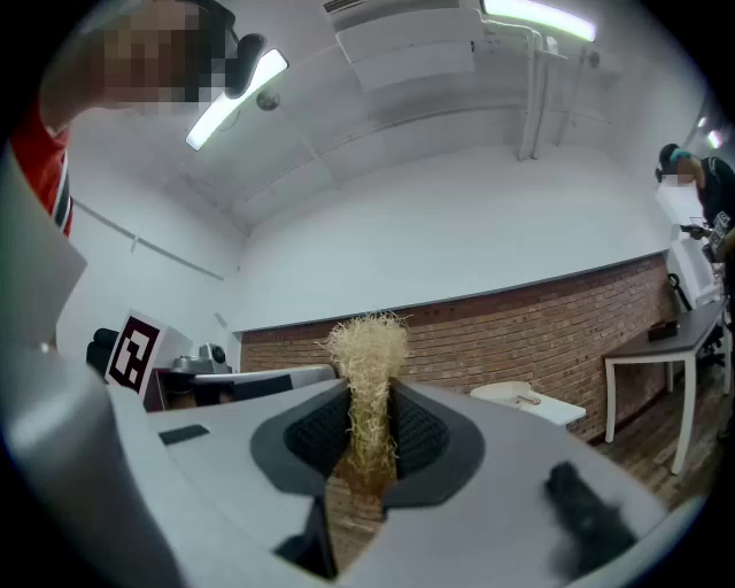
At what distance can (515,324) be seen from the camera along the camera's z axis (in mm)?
1055

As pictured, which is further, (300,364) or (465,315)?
(300,364)

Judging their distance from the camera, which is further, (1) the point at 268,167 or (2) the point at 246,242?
(2) the point at 246,242

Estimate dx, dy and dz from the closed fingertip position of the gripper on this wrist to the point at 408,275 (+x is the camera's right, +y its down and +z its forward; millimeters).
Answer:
(307, -195, 1213)

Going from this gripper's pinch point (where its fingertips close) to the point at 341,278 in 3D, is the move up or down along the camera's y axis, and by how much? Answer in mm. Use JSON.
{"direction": "up", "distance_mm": 185}

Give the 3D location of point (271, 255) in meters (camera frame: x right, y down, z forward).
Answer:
(-1.239, -0.480, 1.998)

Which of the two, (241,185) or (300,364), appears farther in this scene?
(241,185)

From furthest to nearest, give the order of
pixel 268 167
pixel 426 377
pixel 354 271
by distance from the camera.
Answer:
pixel 268 167 → pixel 354 271 → pixel 426 377

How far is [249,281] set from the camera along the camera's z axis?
2007mm

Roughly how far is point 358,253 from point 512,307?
4.424 feet

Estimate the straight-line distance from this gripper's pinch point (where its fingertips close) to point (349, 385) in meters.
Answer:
0.015

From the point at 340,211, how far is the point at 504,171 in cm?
183.1

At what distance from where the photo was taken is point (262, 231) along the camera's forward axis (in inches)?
89.96

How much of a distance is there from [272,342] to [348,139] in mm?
2401

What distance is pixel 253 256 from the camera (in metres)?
2.163

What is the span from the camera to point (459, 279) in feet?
3.855

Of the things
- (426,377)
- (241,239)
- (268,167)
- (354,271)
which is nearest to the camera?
(426,377)

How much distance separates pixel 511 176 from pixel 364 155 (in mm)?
1613

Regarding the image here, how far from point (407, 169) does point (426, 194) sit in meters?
0.515

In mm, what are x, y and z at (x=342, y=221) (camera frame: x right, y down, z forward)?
(-284, -768, 1747)

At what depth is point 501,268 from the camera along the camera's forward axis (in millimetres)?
1091

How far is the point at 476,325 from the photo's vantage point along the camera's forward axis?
1160 mm

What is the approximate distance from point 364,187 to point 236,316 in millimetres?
2263

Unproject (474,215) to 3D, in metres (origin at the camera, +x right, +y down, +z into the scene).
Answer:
(0.903, -0.671, 1.282)

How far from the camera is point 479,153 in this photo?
4.845 feet

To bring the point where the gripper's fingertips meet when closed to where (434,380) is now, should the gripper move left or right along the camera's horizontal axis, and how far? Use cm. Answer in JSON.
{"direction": "right", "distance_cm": 48.0}

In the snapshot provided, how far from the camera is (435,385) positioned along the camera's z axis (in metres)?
1.127
